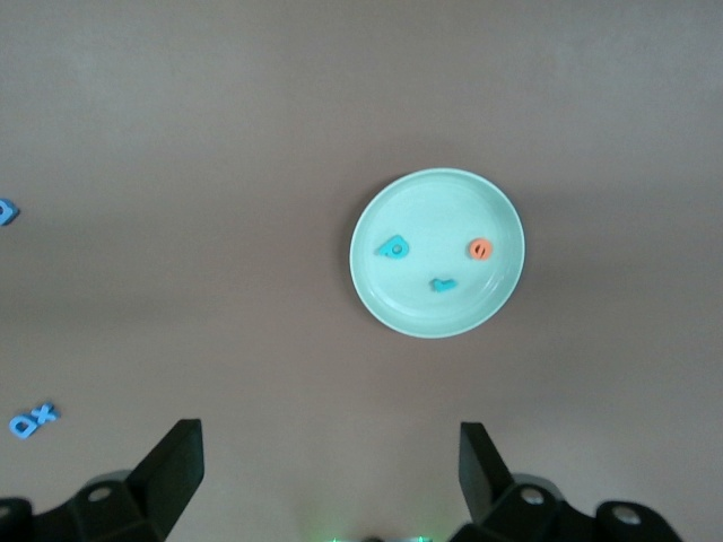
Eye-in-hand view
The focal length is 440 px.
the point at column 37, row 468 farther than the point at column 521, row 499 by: 49 centimeters
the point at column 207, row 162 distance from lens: 47 centimeters
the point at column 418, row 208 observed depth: 50 centimeters
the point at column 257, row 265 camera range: 51 centimeters
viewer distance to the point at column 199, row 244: 50 centimeters
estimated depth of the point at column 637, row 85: 47 centimeters
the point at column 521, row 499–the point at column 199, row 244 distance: 47 centimeters
